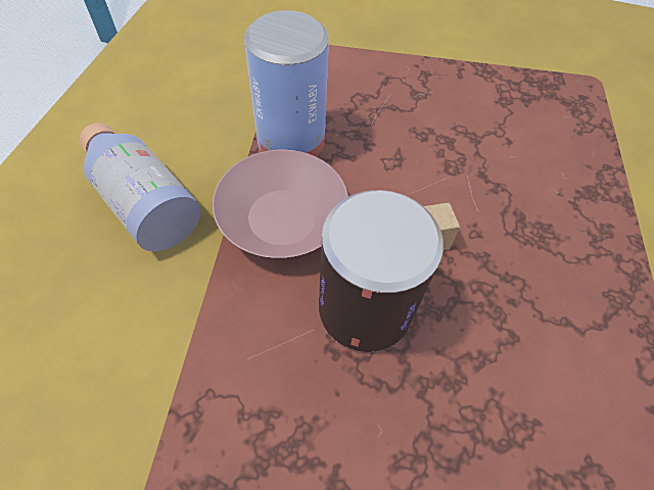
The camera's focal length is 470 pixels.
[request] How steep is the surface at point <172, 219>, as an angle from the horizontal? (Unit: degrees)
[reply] approximately 90°
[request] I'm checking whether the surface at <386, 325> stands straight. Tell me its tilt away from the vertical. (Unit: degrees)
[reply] approximately 0°
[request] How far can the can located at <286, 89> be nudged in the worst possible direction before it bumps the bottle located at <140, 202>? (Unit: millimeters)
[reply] approximately 86 mm
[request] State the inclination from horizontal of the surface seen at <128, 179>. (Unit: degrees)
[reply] approximately 14°
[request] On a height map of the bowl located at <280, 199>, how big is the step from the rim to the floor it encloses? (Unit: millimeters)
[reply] approximately 24 mm
